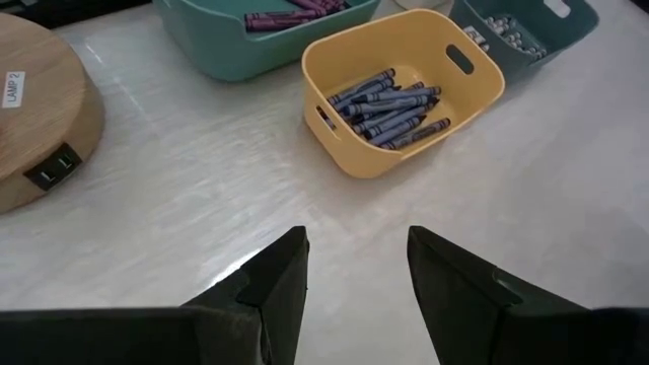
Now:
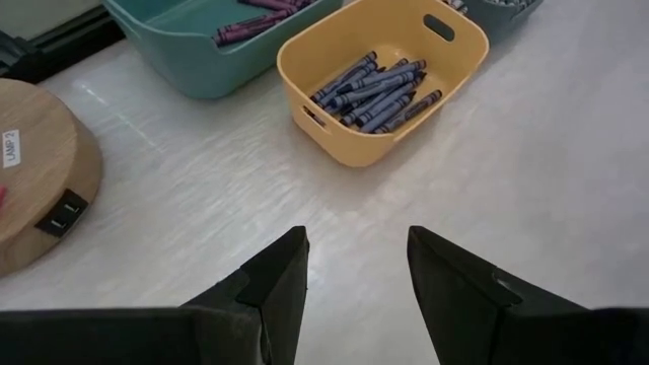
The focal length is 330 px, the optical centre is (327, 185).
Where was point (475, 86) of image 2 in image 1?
[482, 122]
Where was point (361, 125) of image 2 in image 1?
[369, 137]
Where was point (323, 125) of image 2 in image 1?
[335, 129]
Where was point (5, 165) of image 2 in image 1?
[4, 106]
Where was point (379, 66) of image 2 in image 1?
[396, 84]
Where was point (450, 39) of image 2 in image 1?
[468, 72]
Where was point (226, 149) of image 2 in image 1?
[232, 134]
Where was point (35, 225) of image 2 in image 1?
[24, 173]
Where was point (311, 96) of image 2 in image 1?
[327, 100]
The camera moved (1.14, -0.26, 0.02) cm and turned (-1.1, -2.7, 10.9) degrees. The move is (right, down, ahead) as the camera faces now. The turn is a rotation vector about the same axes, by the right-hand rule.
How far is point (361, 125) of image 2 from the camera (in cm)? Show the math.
Match in image 1: (369, 137)
Lens distortion: small
Corrected for the turn = (369, 137) rotated by (1.1, 2.7, -10.9) degrees = (374, 122)
Shift in x = 374 - 361 = 13 px
Pixels from centre = 374 - 327 = 47 px
Depth = (focal length × move right - pixels from centre × move ahead) / shift = (330 × 1.14 - 47 × 0.02) / 13 = (376.2 - 0.94) / 13 = 375.26 / 13 = 28.9 cm
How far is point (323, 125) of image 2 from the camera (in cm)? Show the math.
Match in image 1: (335, 129)
Lens distortion: small
Corrected for the turn = (335, 129) rotated by (1.1, 2.7, -10.9) degrees = (339, 120)
Shift in x = 339 - 323 = 16 px
Pixels from centre = 339 - 327 = 12 px
Depth = (focal length × move right - pixels from centre × move ahead) / shift = (330 × 1.14 - 12 × 0.02) / 16 = (376.2 - 0.24) / 16 = 375.96 / 16 = 23.5 cm
